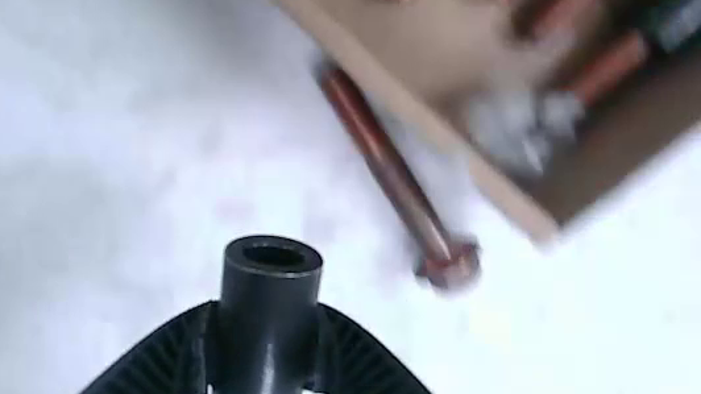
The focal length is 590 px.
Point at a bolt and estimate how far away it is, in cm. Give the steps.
Position in the image: (451, 266)
Endpoints: (336, 113), (466, 285)
Apparent size = √((466 − 336)² + (285 − 113)²) = 216 px
Real size ≈ 6.3 cm
Depth = focal length × real size ÷ apparent size = 590 × 6.3 ÷ 216 = 17.2 cm
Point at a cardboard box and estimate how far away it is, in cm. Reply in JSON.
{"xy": [427, 52], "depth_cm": 16.0}
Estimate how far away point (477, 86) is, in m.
0.162
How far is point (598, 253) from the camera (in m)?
0.175
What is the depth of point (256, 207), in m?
0.173
